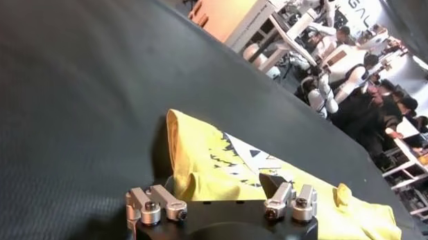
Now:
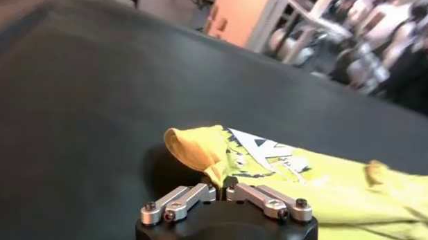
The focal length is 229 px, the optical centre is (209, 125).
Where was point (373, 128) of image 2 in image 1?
[324, 148]
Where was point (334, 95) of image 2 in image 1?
[296, 111]
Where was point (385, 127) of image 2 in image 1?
[333, 150]
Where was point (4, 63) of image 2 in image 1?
out of view
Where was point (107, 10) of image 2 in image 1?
out of view
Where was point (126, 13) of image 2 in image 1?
out of view
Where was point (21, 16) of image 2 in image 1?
out of view
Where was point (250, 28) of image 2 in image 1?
[229, 31]
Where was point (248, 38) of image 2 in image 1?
[225, 41]
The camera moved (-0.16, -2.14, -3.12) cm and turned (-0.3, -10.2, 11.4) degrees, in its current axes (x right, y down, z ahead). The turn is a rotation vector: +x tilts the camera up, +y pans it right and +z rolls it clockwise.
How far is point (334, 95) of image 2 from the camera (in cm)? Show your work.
In image 1: (296, 111)
Lens distortion: small
Corrected for the turn = (296, 111) rotated by (0.3, 10.2, -11.4) degrees = (341, 86)
Shift in y = 86 - 95 = -9 px, too small to triangulate
Depth by eye ≈ 60.7 cm
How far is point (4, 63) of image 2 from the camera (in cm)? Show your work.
In image 1: out of view, so can't triangulate
Depth by eye ≈ 26.0 cm
